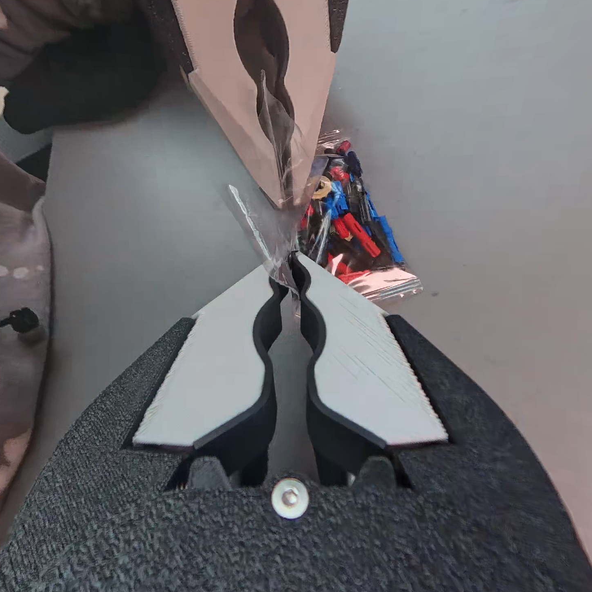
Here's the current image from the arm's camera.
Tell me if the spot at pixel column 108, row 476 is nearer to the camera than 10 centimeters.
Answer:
Yep
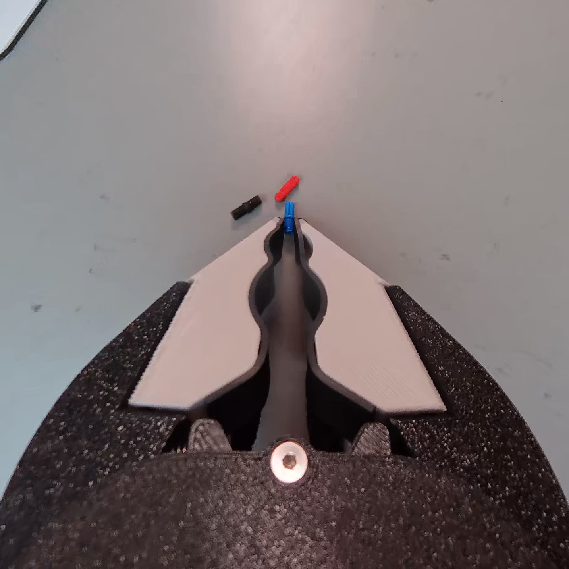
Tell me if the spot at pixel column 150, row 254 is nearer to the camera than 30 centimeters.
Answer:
Yep
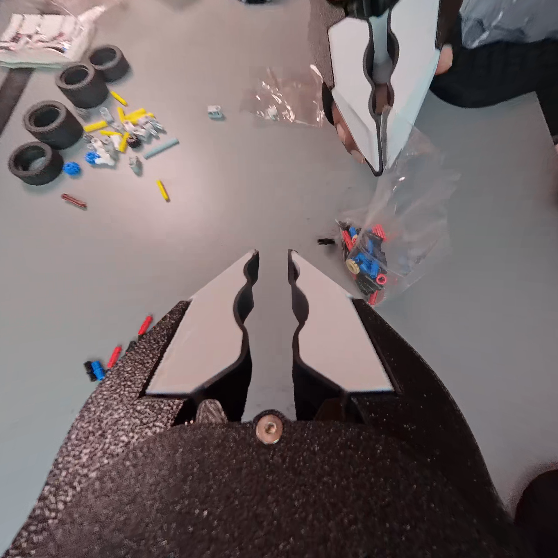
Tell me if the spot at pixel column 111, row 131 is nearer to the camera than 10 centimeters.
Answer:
Nope
